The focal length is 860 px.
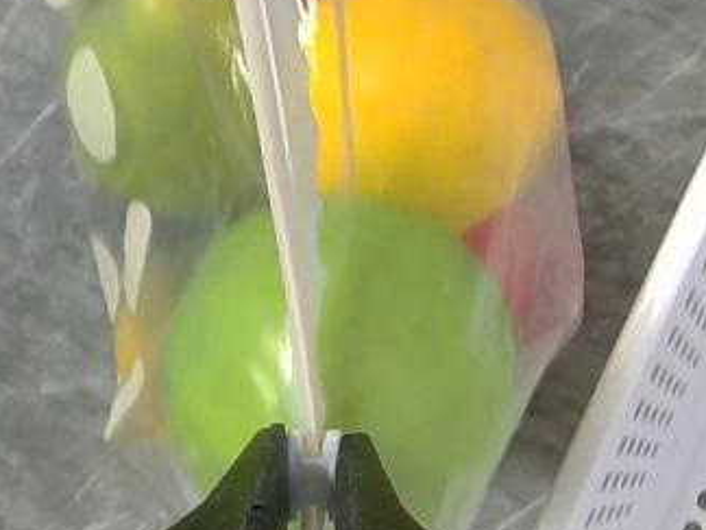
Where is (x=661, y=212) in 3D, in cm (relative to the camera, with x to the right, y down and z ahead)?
(11.4, -1.9, 32.1)

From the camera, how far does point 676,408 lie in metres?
0.288

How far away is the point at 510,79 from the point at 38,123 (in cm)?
29.3

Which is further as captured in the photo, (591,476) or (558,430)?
(558,430)

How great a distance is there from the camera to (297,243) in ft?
0.469

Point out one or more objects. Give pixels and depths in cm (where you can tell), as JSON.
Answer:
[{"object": "zipper", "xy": [277, 114], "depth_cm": 14.0}, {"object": "food", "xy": [327, 341]}, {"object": "yellow citrus", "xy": [436, 90], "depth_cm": 20.5}]

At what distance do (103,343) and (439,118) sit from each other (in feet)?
0.808

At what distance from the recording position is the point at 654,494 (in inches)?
11.57

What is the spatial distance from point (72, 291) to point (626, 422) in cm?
27.2

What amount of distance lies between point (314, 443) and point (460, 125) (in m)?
0.094

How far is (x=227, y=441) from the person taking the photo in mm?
176

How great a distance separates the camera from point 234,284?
0.184 metres

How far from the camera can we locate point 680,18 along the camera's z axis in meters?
0.332

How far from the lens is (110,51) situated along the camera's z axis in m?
0.211

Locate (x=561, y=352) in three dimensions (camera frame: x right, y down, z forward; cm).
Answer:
(7.9, 3.3, 32.3)

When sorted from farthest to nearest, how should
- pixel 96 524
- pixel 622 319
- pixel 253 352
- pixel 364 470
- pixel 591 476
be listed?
pixel 96 524
pixel 622 319
pixel 591 476
pixel 253 352
pixel 364 470

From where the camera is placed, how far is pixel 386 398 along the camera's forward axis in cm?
17.5

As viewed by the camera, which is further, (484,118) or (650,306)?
(650,306)
